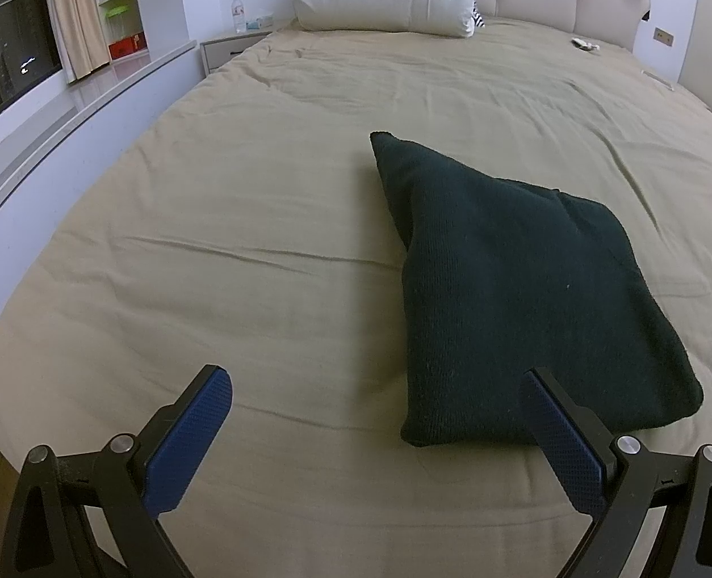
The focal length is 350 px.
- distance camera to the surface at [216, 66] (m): 1.270
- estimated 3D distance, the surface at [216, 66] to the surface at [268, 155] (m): 1.345
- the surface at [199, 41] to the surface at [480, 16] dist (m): 1.297
